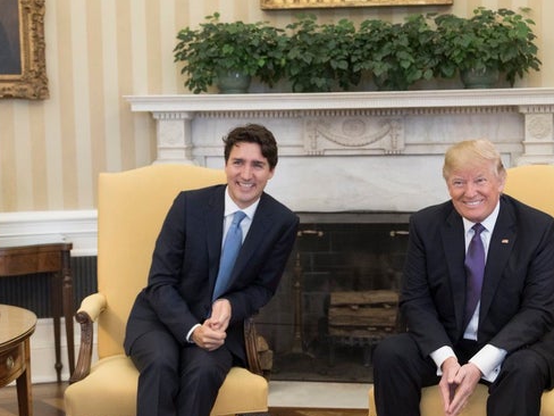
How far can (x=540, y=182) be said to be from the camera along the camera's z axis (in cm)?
373

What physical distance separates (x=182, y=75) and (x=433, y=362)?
299cm

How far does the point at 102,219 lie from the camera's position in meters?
4.01

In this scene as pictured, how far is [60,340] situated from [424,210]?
9.38ft

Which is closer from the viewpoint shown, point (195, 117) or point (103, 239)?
point (103, 239)

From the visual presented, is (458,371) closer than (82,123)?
Yes

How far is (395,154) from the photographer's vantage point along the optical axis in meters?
5.55

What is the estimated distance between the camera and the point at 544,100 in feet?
17.1

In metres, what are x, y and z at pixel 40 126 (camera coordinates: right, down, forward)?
(-1.36, -0.47, 5.82)

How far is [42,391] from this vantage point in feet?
17.8

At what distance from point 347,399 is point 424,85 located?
5.89 feet

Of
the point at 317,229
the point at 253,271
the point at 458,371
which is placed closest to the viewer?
the point at 458,371

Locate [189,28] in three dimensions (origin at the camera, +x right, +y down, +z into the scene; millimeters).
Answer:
(-489, -995, 5606)

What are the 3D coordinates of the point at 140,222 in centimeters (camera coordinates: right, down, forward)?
(-55, 6, 401)

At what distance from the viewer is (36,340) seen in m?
5.78

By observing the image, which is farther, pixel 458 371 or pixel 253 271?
pixel 253 271

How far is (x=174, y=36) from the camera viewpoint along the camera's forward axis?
5.79 meters

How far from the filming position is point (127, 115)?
5850 millimetres

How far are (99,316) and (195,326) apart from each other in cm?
51

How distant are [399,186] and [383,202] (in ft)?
0.41

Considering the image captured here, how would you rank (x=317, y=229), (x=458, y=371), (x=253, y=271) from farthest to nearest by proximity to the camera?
(x=317, y=229) > (x=253, y=271) > (x=458, y=371)

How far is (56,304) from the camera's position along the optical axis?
18.0ft

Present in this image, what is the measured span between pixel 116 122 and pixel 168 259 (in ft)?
7.65
